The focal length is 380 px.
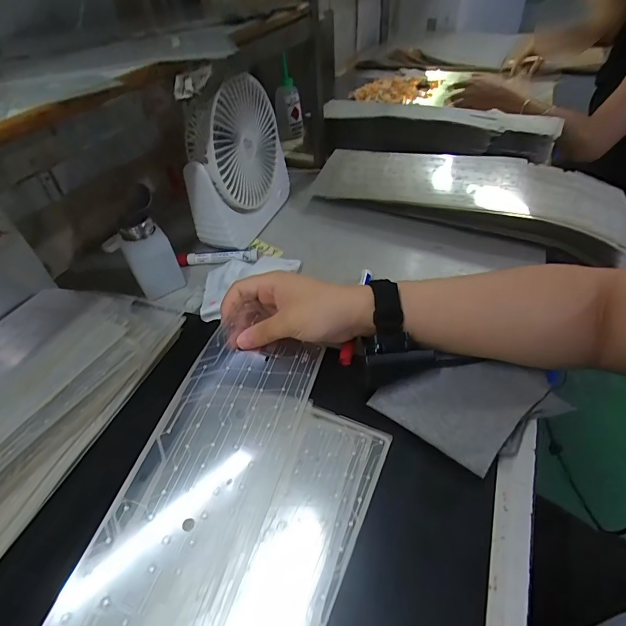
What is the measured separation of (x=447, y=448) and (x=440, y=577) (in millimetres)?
92

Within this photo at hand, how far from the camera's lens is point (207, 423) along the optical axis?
33.1 centimetres

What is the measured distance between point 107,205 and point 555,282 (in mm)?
659

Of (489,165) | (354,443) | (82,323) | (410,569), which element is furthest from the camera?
(489,165)

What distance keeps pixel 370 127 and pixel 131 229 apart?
1.684ft

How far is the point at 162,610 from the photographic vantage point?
25.6 cm

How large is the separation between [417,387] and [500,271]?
135mm

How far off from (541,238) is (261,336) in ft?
1.262

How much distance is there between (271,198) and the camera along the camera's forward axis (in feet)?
1.985

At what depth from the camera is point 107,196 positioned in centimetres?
64.1

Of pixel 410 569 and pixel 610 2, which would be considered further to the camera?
pixel 610 2

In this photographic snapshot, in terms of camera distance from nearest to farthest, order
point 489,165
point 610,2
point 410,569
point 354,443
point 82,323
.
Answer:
point 410,569, point 354,443, point 82,323, point 489,165, point 610,2

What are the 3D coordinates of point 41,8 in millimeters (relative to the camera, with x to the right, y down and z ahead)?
(-342, -384, 482)

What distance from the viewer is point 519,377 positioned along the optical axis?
14.24 inches

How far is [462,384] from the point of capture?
0.360 metres

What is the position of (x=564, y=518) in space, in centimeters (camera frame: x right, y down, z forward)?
(33.5, 27.3, 50.8)

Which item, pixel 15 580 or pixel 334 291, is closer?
pixel 334 291

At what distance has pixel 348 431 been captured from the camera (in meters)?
0.339

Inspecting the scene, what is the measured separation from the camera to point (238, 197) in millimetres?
516

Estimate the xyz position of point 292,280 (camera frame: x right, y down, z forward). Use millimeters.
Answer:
(-20, -31, 362)

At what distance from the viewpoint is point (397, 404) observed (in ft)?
1.134

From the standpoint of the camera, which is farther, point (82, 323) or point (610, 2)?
point (610, 2)

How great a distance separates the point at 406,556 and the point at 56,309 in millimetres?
407
